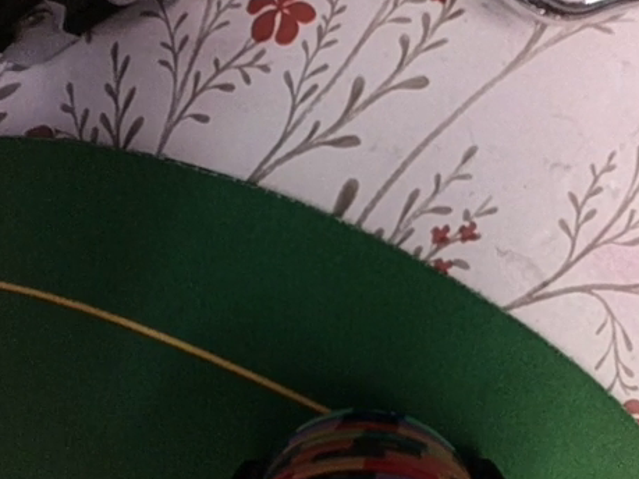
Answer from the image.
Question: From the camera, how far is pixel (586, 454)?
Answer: Close to 88mm.

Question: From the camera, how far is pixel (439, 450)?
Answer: Close to 77mm.

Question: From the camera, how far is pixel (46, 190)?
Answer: Close to 95mm.

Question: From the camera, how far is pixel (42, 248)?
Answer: Close to 97mm.

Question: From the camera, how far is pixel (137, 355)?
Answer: Close to 96mm.

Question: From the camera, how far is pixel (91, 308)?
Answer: Close to 97mm.

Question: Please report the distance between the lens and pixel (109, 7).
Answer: That's 85mm.

